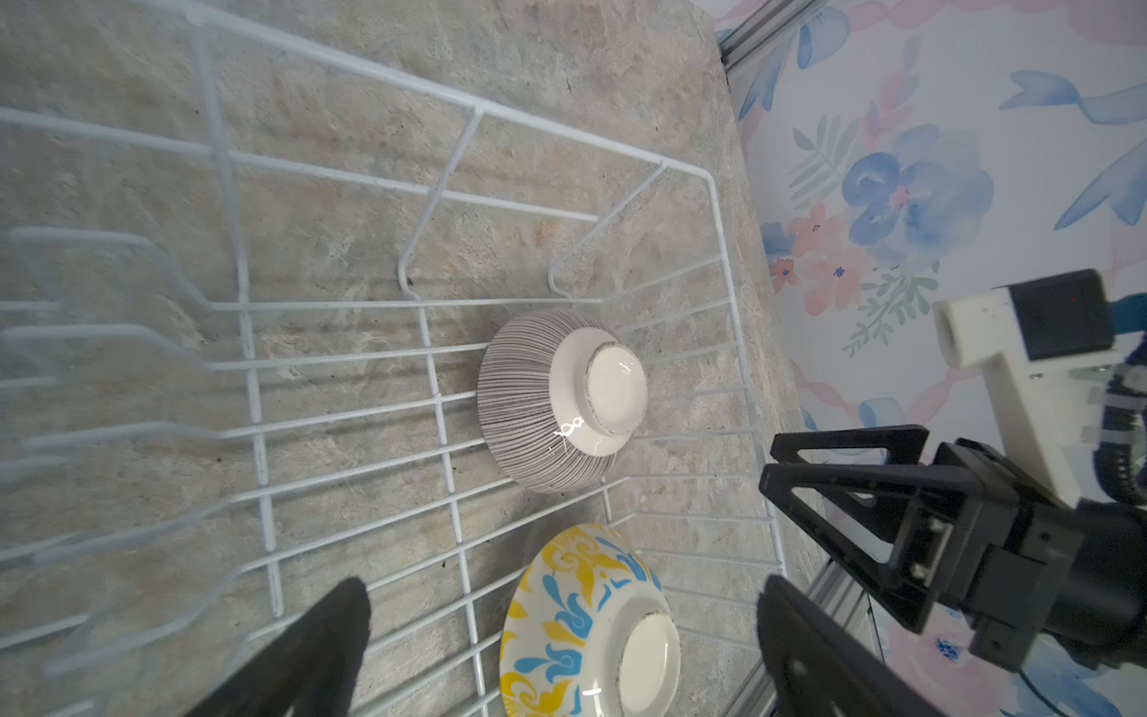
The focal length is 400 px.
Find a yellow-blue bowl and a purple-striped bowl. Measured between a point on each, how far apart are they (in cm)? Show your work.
Yellow-blue bowl: at (577, 620), depth ≈ 20.7 cm
Purple-striped bowl: at (545, 404), depth ≈ 21.2 cm
Offset in the image plane ≈ 10.5 cm
Depth offset = 21.2 − 20.7 = 0.5 cm
Straight-line distance = √(offset in the image plane² + depth offset²) = √(10.5² + 0.5²) = 10.5 cm
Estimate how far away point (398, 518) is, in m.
0.218
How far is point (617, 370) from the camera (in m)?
0.222
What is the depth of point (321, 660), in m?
0.074
